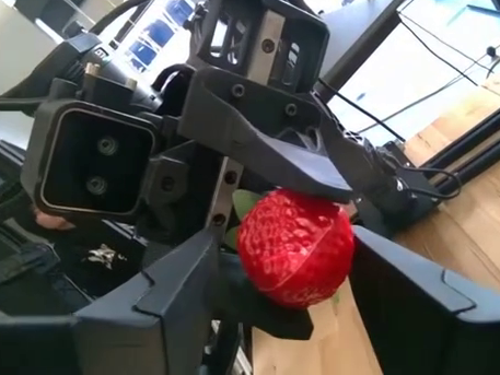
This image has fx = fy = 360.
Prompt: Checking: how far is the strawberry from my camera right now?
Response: 0.088 metres

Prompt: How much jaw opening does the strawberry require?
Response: 0.031 metres

